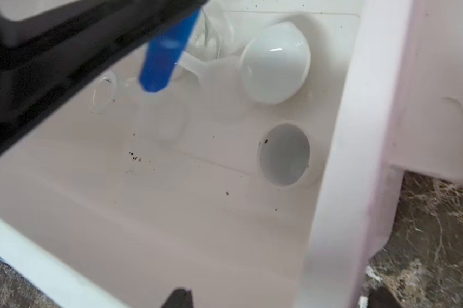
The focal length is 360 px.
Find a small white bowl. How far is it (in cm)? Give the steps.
Pixel: (277, 55)
Opposite edges: (245, 90), (306, 39)
Size in pixels = √((306 - 245)² + (90 - 39)²) = 80 px
True size ≈ 6.7 cm
Depth = focal length × true size / size in pixels = 360 × 6.7 / 80 = 30.1 cm
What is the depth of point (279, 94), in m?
0.304
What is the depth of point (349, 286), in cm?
8.2
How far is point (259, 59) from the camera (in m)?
0.325
